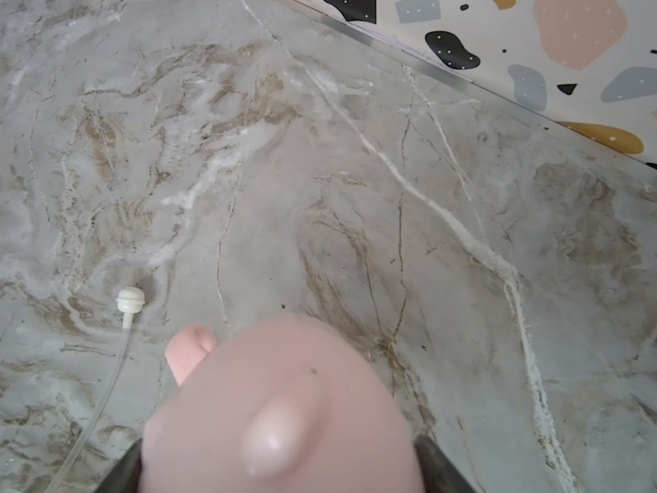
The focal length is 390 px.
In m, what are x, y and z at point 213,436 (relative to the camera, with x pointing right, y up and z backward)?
(-0.022, -0.033, -0.072)

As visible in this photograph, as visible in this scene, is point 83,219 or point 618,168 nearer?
point 83,219

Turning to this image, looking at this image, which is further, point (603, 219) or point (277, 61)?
point (277, 61)

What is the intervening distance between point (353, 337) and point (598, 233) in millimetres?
190

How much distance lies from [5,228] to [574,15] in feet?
1.44

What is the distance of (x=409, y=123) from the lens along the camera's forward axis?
32.2cm

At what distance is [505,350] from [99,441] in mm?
274

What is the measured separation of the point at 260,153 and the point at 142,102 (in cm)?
11.5

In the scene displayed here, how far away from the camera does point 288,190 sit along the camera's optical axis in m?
0.30

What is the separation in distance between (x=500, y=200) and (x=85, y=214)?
318 mm

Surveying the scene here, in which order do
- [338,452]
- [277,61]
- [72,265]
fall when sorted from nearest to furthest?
[338,452] < [72,265] < [277,61]

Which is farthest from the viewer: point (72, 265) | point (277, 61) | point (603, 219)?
point (277, 61)

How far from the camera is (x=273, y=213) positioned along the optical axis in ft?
0.97

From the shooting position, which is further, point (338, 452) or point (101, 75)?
point (101, 75)

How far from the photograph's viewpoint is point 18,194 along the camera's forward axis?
288 mm

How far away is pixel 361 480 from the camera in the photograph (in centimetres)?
7.5

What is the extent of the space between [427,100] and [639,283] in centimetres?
19.1

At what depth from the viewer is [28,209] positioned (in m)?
0.28

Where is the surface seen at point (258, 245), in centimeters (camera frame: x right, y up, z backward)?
(-5.4, 0.1, -28.7)

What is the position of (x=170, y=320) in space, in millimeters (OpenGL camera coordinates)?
(-114, -49, -268)

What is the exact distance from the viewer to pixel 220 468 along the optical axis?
7.0 centimetres

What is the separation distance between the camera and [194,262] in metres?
0.28

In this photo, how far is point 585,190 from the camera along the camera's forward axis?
0.31 m
